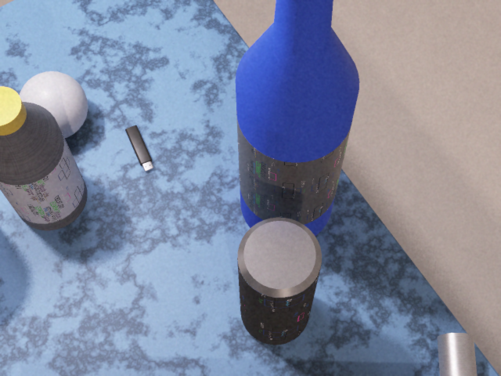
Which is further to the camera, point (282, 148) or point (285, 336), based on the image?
point (285, 336)

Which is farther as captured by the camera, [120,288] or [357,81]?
[120,288]

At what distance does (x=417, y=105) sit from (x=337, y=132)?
95.0 centimetres

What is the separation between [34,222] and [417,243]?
799mm

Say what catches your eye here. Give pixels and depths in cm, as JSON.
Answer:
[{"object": "can", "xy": [277, 279], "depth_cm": 48.7}, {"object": "plug", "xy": [139, 148], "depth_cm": 67.0}]

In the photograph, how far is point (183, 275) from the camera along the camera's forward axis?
2.062 feet

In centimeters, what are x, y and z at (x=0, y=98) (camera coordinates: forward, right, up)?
(52.5, -16.6, 5.9)

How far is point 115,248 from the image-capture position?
638 millimetres

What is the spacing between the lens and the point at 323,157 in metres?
0.506

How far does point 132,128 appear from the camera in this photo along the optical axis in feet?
2.223

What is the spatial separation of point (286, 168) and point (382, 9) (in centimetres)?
104.9

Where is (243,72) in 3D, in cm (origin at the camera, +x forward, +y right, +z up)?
(47.5, -0.4, 6.9)

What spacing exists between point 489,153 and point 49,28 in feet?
2.854

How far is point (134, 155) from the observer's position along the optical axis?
2.207 ft

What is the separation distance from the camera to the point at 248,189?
578mm

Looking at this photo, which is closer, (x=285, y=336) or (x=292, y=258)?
(x=292, y=258)

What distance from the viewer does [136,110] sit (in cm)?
69.1

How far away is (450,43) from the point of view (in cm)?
145.1
